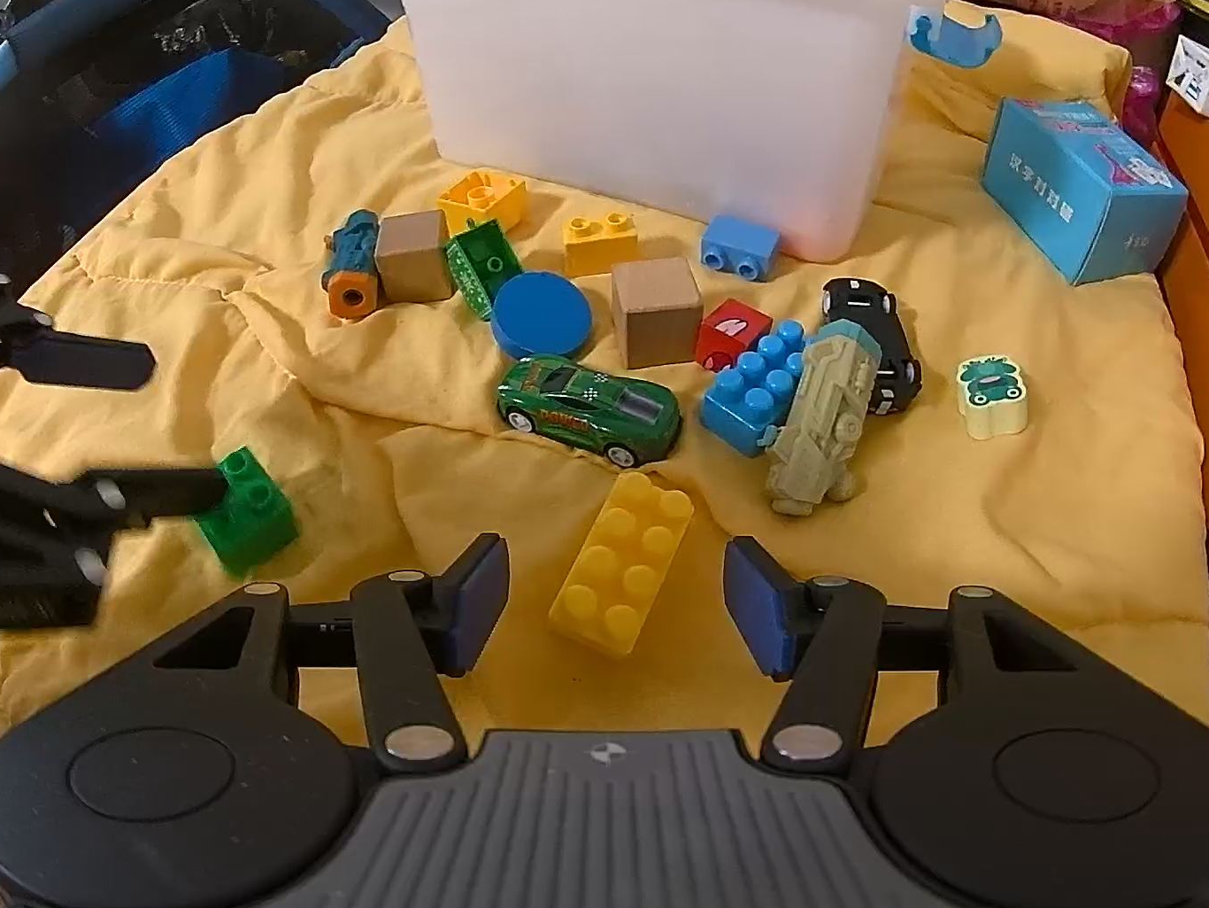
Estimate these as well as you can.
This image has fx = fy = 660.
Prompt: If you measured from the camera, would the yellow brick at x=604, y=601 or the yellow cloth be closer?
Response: The yellow brick.

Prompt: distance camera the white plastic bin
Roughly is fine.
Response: 24 centimeters.

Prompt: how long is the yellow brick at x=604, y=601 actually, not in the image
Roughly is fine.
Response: 5 centimeters.

